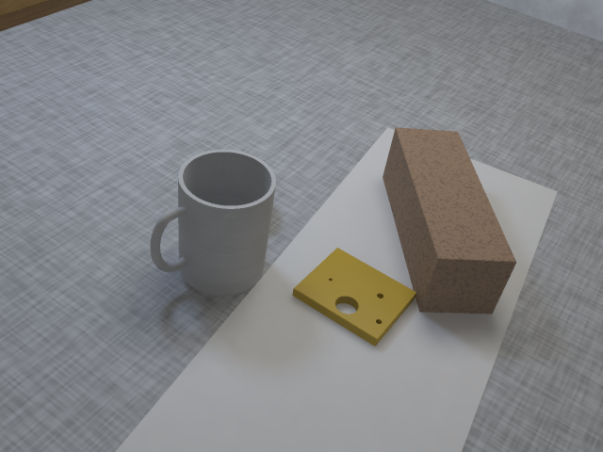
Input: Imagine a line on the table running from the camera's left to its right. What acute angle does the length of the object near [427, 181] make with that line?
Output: 86°
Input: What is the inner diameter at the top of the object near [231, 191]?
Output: 3.5 in
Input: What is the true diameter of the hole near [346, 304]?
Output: 1.0 in
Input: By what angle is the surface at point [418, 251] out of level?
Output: 90°
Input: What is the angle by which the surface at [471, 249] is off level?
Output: 0°
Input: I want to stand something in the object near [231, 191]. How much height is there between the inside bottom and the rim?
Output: 4.7 in
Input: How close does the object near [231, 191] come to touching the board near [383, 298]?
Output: 1.6 in
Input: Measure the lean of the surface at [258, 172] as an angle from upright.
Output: 0°
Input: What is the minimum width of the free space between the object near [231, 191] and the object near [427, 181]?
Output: 6.6 in
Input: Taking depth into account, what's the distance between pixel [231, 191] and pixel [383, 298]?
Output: 8.0 in
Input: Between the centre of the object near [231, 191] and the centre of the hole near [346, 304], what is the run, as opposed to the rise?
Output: 5.8 in
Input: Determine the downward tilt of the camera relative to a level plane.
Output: 41°
